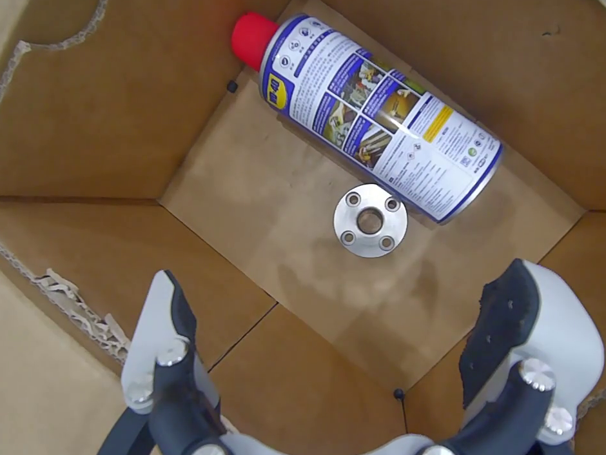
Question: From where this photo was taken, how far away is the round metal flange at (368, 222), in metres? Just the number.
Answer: 0.261

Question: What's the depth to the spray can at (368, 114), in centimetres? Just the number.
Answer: 18.5

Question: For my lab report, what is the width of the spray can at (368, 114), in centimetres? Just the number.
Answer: 5.8

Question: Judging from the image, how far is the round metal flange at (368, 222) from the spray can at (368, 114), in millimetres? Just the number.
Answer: 95

